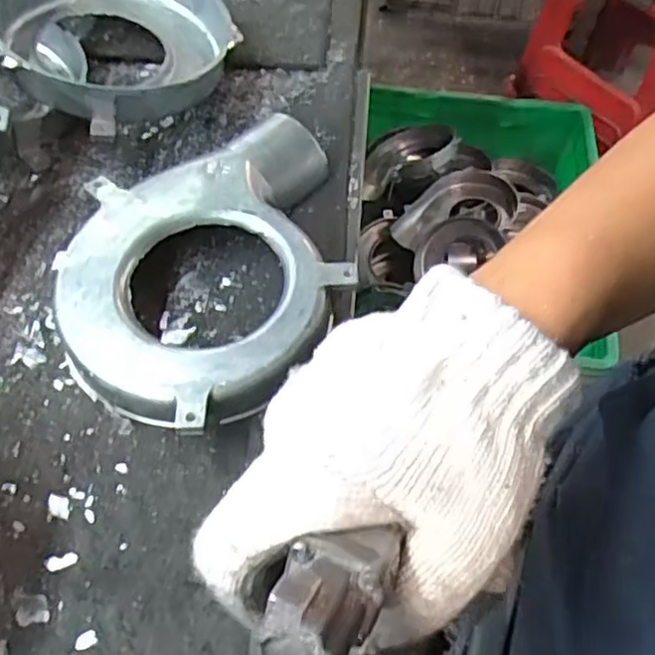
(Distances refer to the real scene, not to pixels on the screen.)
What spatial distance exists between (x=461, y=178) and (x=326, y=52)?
0.658 m

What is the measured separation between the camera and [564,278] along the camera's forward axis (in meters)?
0.223

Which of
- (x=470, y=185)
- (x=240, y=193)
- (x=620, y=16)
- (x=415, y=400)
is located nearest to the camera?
(x=415, y=400)

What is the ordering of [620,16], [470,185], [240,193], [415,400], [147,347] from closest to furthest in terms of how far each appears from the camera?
[415,400]
[147,347]
[240,193]
[470,185]
[620,16]

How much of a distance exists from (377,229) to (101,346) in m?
0.826

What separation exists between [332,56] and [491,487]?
1.252ft

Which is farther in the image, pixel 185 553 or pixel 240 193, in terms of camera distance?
pixel 240 193

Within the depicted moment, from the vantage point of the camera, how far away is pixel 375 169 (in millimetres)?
1154

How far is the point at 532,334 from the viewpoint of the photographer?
0.203 metres

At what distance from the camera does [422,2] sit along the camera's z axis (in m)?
1.425

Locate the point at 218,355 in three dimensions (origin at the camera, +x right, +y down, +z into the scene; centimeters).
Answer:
(-5.3, 1.3, 33.0)

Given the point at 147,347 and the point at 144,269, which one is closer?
the point at 147,347

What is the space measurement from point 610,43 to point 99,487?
138.3cm

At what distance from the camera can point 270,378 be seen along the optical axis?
32.8 centimetres

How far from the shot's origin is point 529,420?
0.202 metres

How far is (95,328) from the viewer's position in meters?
0.340

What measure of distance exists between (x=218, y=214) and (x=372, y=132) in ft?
2.782

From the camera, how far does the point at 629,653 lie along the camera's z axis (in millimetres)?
241

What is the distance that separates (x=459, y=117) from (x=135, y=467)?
98.6 cm

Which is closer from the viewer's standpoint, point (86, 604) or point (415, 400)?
point (415, 400)

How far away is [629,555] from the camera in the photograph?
0.250 m

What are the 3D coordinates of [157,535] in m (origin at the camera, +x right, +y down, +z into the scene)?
(-0.077, 0.094, 0.313)

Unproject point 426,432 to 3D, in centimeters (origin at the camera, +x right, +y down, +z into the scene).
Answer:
(2.8, 3.0, 19.2)
